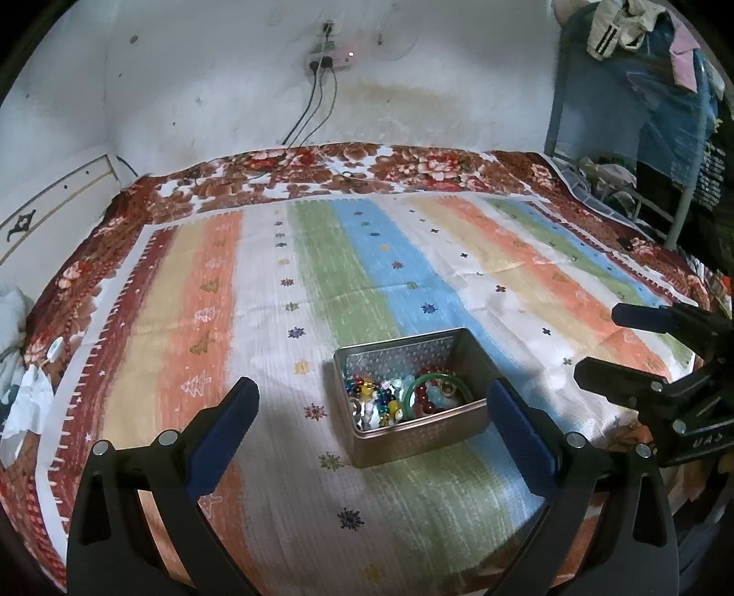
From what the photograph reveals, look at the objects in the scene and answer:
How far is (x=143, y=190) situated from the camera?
0.72 metres

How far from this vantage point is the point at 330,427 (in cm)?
25.8

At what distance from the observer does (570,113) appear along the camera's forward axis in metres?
1.02

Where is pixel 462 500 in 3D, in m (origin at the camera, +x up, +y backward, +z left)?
(-0.175, -0.194, -0.079)

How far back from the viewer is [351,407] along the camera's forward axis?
0.685 ft

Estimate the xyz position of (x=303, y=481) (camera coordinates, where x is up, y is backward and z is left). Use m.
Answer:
(-0.158, -0.207, 0.060)

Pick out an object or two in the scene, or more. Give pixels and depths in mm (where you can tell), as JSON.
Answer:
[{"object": "green bangle", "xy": [420, 385]}, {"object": "small metal tin", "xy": [452, 433], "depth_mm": 229}]

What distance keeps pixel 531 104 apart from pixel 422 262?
1.34m

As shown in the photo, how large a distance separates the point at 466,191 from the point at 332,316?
0.78 metres

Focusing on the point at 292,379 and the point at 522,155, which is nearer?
the point at 292,379

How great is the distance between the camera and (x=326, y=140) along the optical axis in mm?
1014

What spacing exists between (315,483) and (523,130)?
65.18 inches

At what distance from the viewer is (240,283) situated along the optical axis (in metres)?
0.43

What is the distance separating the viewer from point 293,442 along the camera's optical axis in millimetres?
238

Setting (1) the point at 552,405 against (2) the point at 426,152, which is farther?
(2) the point at 426,152

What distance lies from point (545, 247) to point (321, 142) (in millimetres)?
922

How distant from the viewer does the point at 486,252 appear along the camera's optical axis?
56.0 cm

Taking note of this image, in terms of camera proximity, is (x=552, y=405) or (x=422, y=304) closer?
(x=552, y=405)
